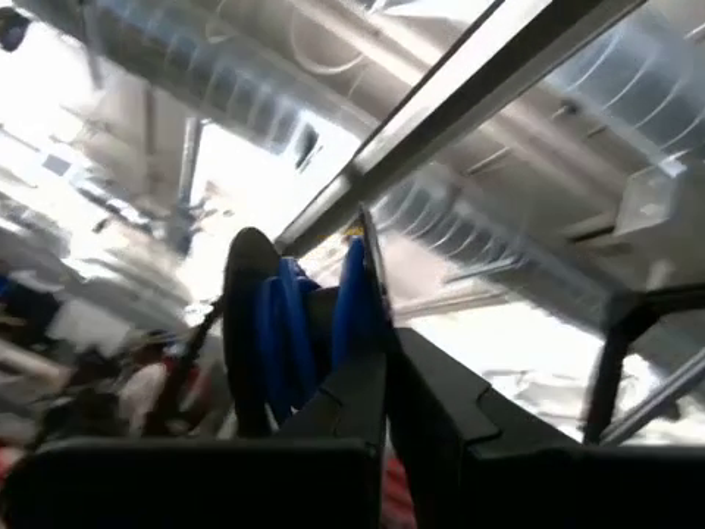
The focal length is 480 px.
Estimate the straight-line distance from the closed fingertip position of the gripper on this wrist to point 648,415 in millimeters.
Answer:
687

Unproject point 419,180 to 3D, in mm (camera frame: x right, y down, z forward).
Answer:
(372, -472, 2672)

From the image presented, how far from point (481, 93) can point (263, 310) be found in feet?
4.52

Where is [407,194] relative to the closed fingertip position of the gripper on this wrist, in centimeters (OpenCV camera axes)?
(29.8, -40.9, 255.6)

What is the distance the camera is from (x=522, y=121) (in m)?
2.20

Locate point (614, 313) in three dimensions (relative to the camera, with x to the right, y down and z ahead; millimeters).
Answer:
(407, 76, 740)

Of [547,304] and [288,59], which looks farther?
[547,304]

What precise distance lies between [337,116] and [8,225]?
4.06m

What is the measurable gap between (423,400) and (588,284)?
10.758ft

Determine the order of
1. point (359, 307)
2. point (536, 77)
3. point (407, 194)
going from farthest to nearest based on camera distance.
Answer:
point (407, 194), point (536, 77), point (359, 307)

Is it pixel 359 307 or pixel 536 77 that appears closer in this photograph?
pixel 359 307

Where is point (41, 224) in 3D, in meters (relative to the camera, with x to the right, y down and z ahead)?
(-3.157, -0.411, 4.739)

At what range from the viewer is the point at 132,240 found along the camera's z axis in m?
4.98

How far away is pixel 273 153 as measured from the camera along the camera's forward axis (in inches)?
103.50

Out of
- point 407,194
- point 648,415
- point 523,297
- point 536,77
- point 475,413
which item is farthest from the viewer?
point 523,297

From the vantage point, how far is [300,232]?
8.340ft

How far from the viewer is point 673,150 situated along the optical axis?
1.52m

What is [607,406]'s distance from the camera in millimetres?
688

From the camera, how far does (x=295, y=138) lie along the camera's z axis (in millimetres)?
2494

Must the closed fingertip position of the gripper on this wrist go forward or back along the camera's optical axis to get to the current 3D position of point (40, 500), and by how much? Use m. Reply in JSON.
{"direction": "back", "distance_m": 0.074}

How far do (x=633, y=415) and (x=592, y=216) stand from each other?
96.27 inches

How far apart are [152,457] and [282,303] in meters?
0.07

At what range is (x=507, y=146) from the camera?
7.699ft

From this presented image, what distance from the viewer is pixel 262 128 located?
2498 mm

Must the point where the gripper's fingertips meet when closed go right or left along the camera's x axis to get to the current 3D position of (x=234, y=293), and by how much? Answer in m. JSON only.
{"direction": "left", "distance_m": 0.036}

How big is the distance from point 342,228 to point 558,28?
54.60 inches

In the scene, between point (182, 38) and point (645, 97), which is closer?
point (645, 97)
